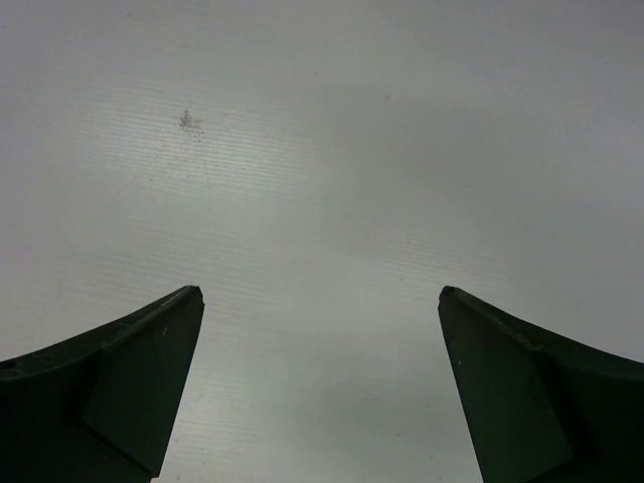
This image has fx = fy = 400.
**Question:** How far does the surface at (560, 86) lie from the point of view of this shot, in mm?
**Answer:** 286 millimetres

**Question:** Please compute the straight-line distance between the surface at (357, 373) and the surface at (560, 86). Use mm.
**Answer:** 254 millimetres

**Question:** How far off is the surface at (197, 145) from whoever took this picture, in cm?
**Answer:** 27.6 centimetres

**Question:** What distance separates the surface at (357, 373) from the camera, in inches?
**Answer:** 10.9 inches

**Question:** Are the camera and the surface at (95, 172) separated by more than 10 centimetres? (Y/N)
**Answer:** Y

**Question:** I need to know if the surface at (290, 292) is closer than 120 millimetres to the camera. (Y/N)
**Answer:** N

